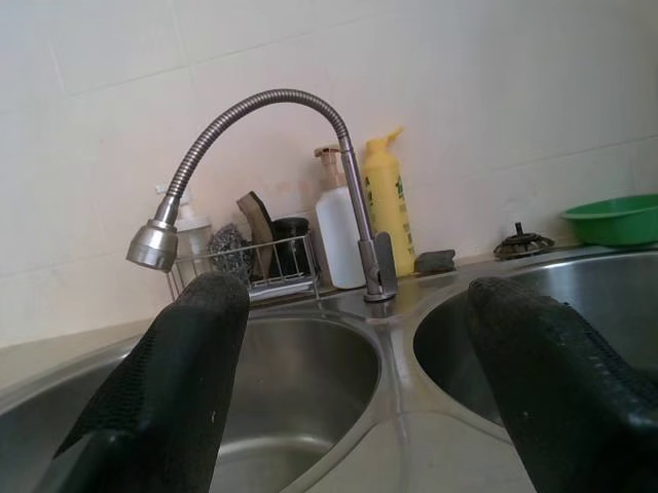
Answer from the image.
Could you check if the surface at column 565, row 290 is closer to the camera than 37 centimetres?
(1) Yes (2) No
(2)
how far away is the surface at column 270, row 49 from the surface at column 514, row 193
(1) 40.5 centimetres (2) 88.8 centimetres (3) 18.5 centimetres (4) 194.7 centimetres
(1)
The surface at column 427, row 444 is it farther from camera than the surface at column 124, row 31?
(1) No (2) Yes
(1)
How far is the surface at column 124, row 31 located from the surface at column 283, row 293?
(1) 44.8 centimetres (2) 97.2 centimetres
(1)
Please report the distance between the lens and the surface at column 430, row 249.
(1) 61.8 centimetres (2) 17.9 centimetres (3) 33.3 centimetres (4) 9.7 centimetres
(1)
